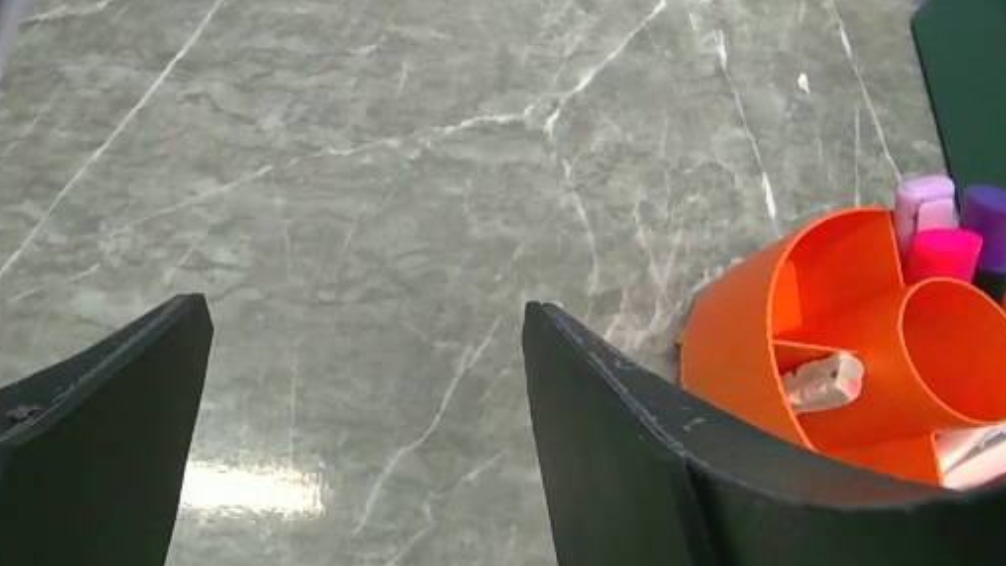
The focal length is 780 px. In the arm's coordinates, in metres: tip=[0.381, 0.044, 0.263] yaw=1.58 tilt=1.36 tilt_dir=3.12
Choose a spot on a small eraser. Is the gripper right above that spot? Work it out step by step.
Small eraser: pixel (818, 378)
Where the gripper would land: (304, 496)
Error right in the picture ≈ 0.213 m
Error up in the picture ≈ 0.043 m
Picture right, in the arm's axes = (cos(yaw), sin(yaw)) = (cos(1.58), sin(1.58)) = (-0.009, 1.000)
Picture up, in the arm's axes = (-sin(yaw), cos(yaw)) = (-1.000, -0.009)
Move = error right × picture right + error up × picture up = 0.213 × (-0.009, 1.000) + 0.043 × (-1.000, -0.009) = (-0.045, 0.213) m
New position = tip + move = (0.381, 0.044) + (-0.045, 0.213) = (0.336, 0.257) m
Length of the move = √((-0.045)² + 0.213²) = 0.218 m
Lined up (within 0.02 m)? 0.218 ≥ 0.02, so no
